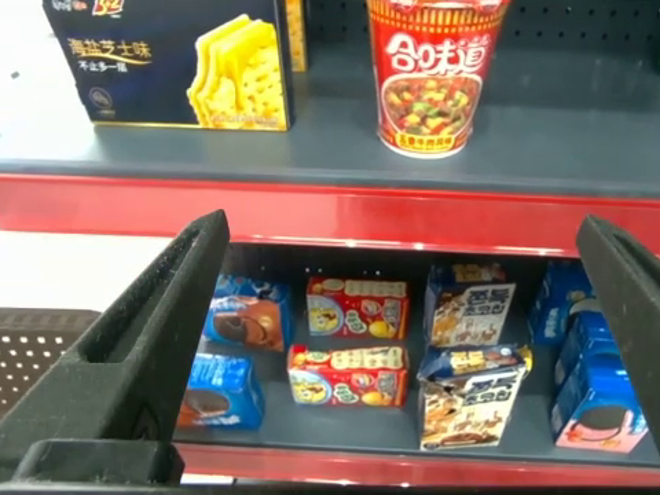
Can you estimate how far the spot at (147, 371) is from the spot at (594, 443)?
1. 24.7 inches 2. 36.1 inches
1. 24.7 inches
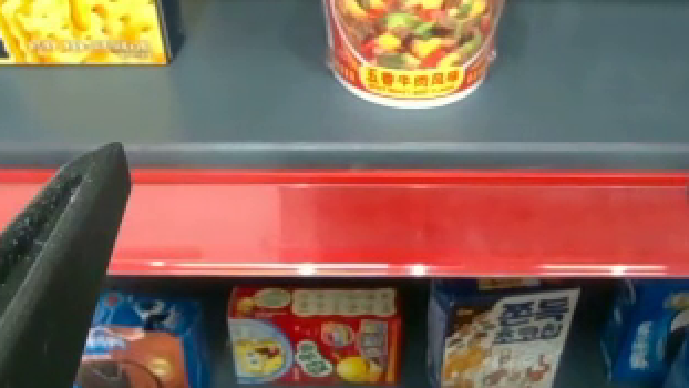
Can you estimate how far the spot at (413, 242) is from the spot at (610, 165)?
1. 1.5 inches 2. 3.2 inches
2. 3.2 inches
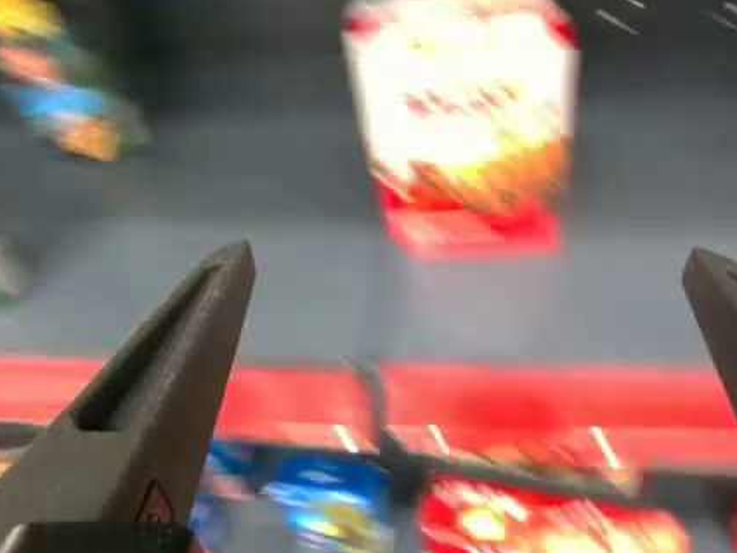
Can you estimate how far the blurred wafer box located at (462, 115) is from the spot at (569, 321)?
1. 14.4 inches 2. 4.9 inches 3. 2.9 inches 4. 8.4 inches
2. 4.9 inches
